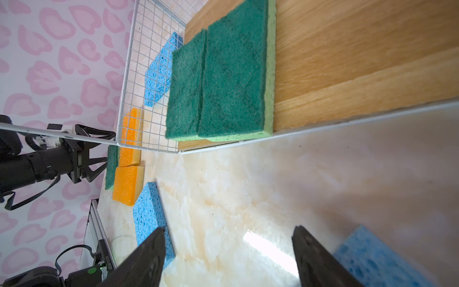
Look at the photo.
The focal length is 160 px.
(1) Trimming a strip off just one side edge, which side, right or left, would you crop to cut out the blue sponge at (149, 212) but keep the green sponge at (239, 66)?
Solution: left
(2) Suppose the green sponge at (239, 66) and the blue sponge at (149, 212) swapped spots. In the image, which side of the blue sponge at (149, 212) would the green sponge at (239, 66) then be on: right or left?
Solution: left
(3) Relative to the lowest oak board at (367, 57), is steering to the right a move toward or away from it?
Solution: toward
